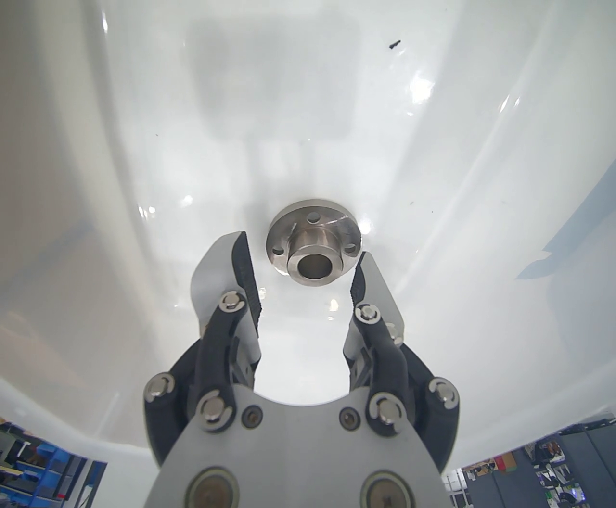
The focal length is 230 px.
<question>What is the direct line distance between the metal flange hub seen at (313, 247) and pixel (402, 151)?
A) 11.1 cm
B) 6.4 cm
C) 3.6 cm</question>
<answer>B</answer>
<question>Pixel (333, 32) and pixel (402, 151): which one is nearer to the camera?
A) pixel (333, 32)
B) pixel (402, 151)</question>
<answer>A</answer>
<question>Measure pixel (143, 248) to pixel (357, 232), straight line.
A) 13.5 cm
B) 19.5 cm
C) 28.0 cm</question>
<answer>A</answer>
<question>distance from camera to the metal flange hub seen at (313, 247)?
A) 8.4 cm
B) 11.9 cm
C) 16.6 cm</question>
<answer>B</answer>
